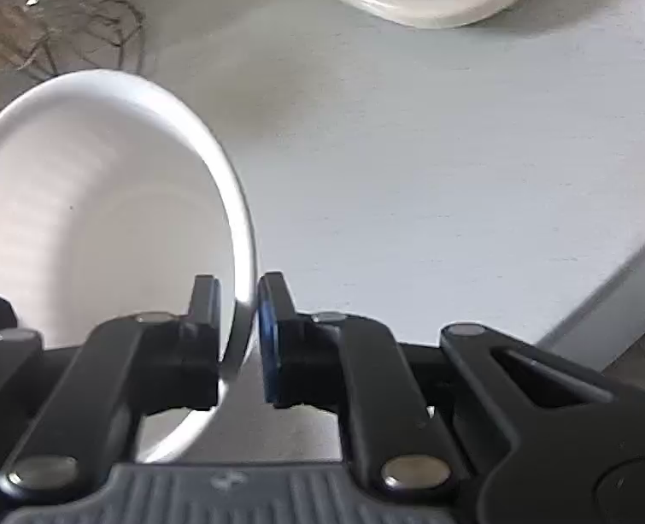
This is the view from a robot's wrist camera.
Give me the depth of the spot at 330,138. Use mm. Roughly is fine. Measured from the camera, the spot at 330,138 is 346mm away.
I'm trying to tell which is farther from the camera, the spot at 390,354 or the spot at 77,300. For the spot at 390,354 versus the spot at 77,300, the deeper object is the spot at 77,300.
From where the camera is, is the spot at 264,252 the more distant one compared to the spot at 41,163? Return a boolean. True
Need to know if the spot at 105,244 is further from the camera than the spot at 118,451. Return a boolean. True
